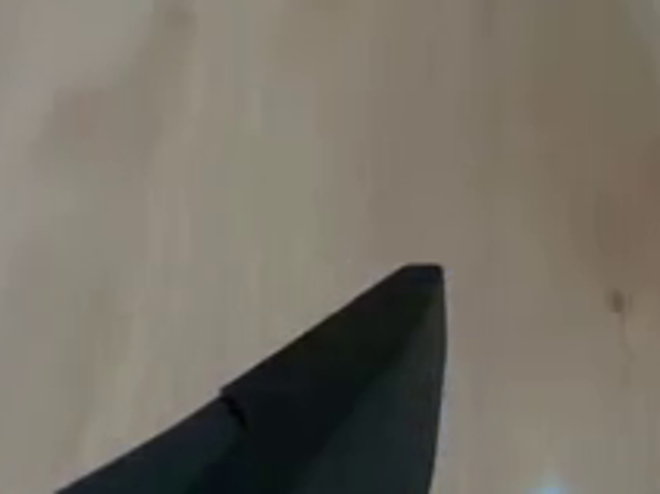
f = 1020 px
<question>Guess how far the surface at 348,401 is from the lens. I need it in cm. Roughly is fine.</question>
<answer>The camera is 8 cm from the surface at 348,401.</answer>
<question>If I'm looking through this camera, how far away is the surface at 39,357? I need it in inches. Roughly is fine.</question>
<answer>Depth: 10 in.</answer>
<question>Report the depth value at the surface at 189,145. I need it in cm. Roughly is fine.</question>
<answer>The surface at 189,145 sits about 27 cm away.</answer>
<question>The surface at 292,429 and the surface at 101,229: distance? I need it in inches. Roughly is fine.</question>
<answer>About 8 in apart.</answer>
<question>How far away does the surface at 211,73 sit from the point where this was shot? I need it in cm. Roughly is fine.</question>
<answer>Its depth is about 28 cm.</answer>
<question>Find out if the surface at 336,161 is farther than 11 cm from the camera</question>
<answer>Yes</answer>
